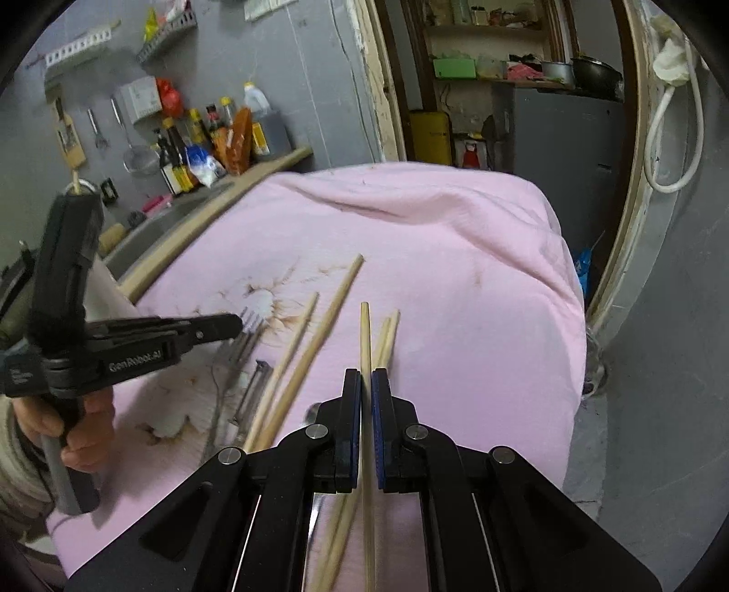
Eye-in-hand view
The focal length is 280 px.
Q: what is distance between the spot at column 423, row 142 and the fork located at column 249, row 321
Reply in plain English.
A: 1630 millimetres
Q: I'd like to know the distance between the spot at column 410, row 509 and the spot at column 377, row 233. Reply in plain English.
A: Close to 244 millimetres.
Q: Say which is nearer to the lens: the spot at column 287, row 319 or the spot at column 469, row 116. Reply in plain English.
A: The spot at column 287, row 319.
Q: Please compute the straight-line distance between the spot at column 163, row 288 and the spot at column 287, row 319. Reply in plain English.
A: Somewhere around 232 millimetres.
